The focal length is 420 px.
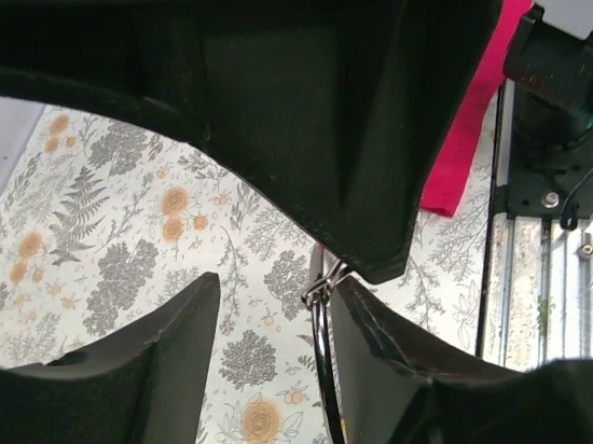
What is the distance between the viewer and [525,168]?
0.412 meters

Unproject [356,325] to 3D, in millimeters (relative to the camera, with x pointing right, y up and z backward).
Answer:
(14, -25, -101)

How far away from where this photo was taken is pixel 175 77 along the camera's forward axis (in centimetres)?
6.3

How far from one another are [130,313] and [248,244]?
0.164 metres

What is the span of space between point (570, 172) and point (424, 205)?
0.440 feet

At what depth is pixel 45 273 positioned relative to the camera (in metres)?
0.555

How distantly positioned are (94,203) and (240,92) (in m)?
0.574

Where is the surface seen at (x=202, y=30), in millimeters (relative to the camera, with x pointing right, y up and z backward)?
(-15, 31, -68)

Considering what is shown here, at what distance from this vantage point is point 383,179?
103 millimetres

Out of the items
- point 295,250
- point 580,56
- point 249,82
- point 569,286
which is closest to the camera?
point 249,82

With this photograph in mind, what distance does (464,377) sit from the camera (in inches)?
2.44

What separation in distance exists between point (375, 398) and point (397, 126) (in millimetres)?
59

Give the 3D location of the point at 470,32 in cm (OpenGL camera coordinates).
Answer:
(3.4, 3.7, -8.3)

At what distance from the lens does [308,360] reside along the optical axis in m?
0.406

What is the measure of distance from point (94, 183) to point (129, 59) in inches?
23.57

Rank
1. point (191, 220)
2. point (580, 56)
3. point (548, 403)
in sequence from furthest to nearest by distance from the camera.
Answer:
point (191, 220)
point (580, 56)
point (548, 403)

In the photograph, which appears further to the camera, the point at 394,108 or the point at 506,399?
the point at 394,108

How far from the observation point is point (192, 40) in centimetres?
6.3

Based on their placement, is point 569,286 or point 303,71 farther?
point 569,286

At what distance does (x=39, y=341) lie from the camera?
512mm

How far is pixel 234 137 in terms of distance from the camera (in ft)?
0.255

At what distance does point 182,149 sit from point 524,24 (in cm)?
41.5

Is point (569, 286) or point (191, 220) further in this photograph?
point (191, 220)
